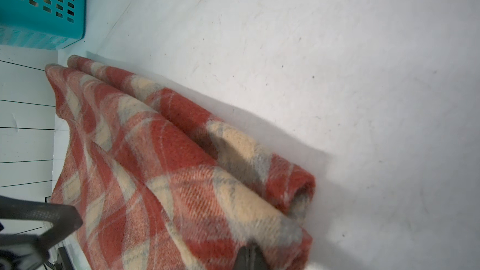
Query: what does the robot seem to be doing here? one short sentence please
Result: it looks like it's handling or folding a piece of plaid fabric.
Query: Please report the left/right offset of the teal perforated basket at pixel (36, 14) from the gripper.
Result: left 315 millimeters
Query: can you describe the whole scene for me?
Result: a red, cream and grey plaid cloth lies in loose folds on a white surface. part of a teal plastic basket with holes shows in the top left corner, and dark gripper parts show at the lower left. behind them is a white surface with thin dark lines.
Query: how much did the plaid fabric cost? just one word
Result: unknown
